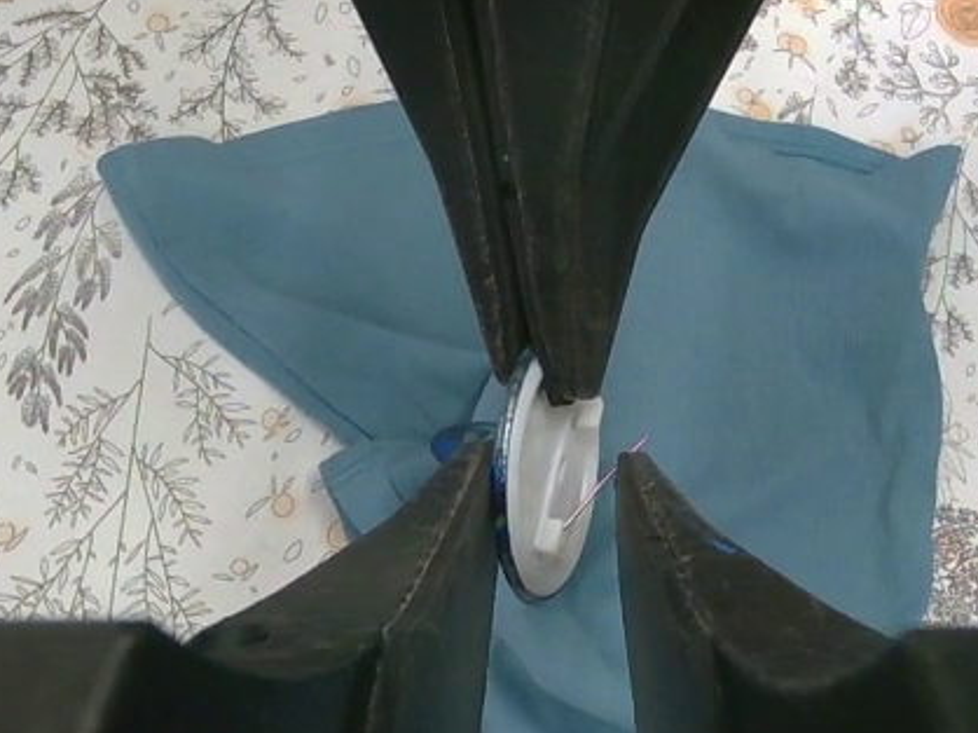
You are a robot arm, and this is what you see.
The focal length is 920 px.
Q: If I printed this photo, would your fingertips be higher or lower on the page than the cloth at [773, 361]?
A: Lower.
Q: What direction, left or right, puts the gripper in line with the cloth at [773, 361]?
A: Right.
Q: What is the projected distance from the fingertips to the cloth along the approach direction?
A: ~16.6cm.
